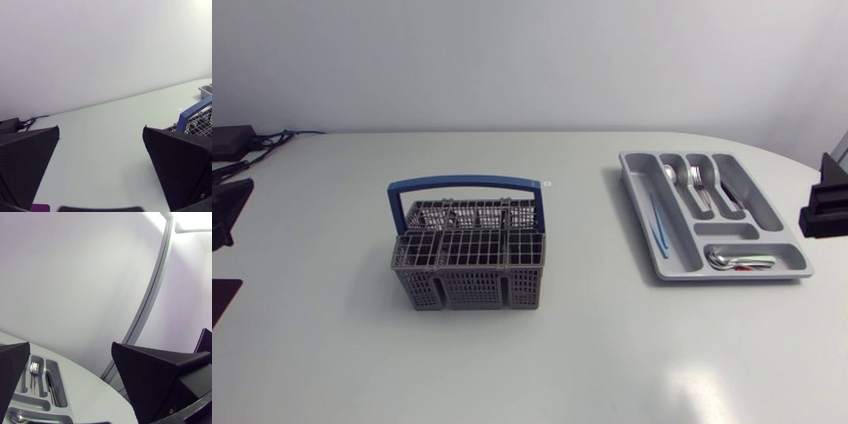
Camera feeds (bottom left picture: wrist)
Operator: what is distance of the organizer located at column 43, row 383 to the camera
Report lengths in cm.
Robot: 40 centimetres
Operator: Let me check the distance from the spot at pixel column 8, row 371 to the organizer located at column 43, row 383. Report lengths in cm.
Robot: 43 centimetres
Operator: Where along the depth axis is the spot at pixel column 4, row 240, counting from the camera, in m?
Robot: 0.46 metres
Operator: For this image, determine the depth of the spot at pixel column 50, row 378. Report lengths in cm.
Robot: 47 centimetres
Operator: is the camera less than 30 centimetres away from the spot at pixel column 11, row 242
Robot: nope
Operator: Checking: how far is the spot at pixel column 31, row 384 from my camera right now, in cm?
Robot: 37 centimetres
